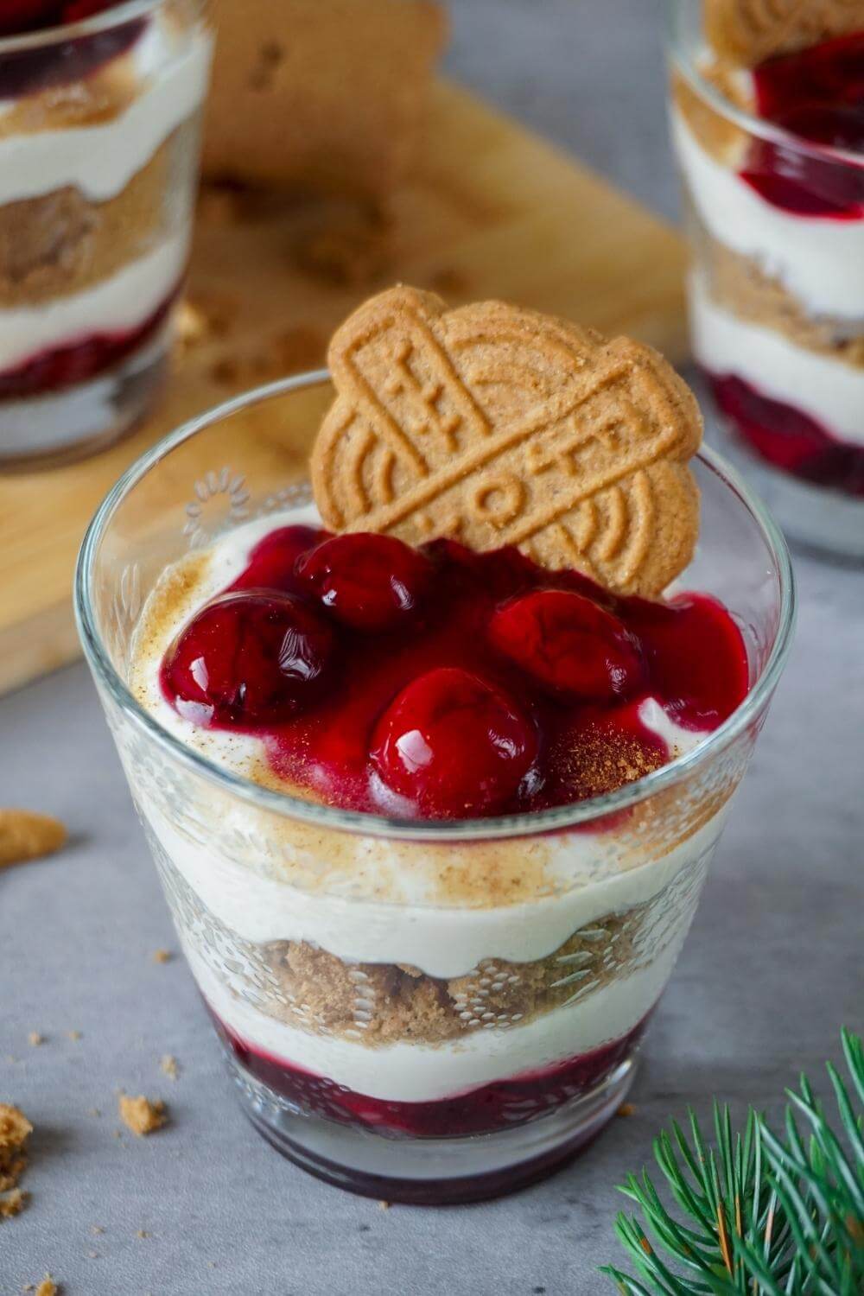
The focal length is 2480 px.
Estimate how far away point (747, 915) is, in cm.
36.7
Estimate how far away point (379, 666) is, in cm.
30.2
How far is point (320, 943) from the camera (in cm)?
28.5
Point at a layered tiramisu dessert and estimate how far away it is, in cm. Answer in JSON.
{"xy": [451, 736], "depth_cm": 28.1}
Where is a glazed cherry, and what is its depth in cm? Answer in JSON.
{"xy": [248, 660], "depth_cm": 29.3}
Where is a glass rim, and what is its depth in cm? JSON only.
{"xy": [385, 821], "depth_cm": 26.7}
